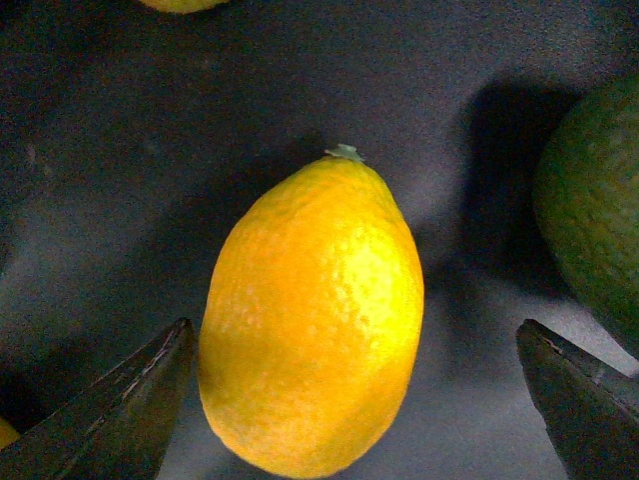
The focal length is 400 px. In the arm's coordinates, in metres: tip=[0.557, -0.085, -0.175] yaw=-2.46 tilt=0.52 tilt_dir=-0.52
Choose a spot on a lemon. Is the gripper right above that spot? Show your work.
Lemon: at (312, 319)
Where the gripper would land: (350, 334)
Error right in the image ~ -0.005 m
Error up in the image ~ 0.008 m
Image right, in the arm's axes = (cos(yaw), sin(yaw)) = (cos(-2.46), sin(-2.46)) = (-0.777, -0.630)
Image up, in the arm's axes = (-sin(yaw), cos(yaw)) = (0.630, -0.777)
Move = error right * image right + error up * image up = -0.005 * (-0.777, -0.630) + 0.008 * (0.630, -0.777) = (0.009, -0.003) m
Goal = tip + move = (0.557, -0.085) + (0.009, -0.003) = (0.566, -0.088) m
Distance to move = sqrt(0.009**2 + (-0.003)**2) = 0.009 m
Lined up (within 0.02 m)? 0.009 < 0.02, so yes
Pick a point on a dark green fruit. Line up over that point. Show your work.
Dark green fruit: at (593, 220)
Where the gripper would land: (350, 334)
Error right in the image ~ 0.052 m
Error up in the image ~ 0.029 m
Image right, in the arm's axes = (cos(yaw), sin(yaw)) = (cos(-2.46), sin(-2.46)) = (-0.777, -0.630)
Image up, in the arm's axes = (-sin(yaw), cos(yaw)) = (0.630, -0.777)
Move = error right * image right + error up * image up = 0.052 * (-0.777, -0.630) + 0.029 * (0.630, -0.777) = (-0.022, -0.055) m
Goal = tip + move = (0.557, -0.085) + (-0.022, -0.055) = (0.535, -0.140) m
Distance to move = sqrt((-0.022)**2 + (-0.055)**2) = 0.059 m
Lined up before the move (within 0.02 m)? 0.059 >= 0.02, so no
